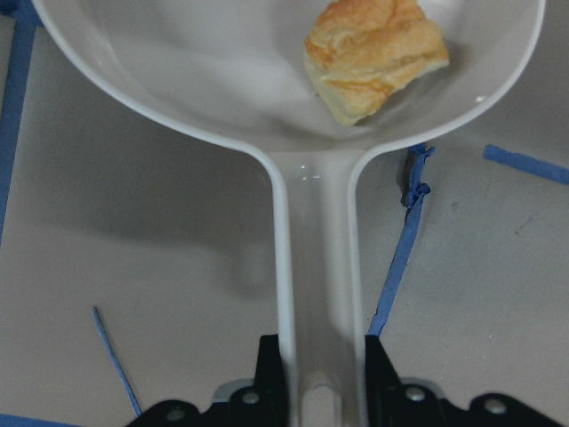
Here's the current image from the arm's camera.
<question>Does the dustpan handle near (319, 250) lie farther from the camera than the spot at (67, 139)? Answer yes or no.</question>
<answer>no</answer>
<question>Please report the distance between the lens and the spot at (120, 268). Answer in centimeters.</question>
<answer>24.1 centimeters</answer>
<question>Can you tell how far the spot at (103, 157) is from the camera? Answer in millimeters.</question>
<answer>228 millimeters</answer>
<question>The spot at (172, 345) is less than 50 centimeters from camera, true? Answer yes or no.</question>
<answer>yes</answer>
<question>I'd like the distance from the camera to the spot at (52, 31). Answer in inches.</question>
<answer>5.8 inches</answer>
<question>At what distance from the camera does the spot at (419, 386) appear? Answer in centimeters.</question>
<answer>11.4 centimeters</answer>
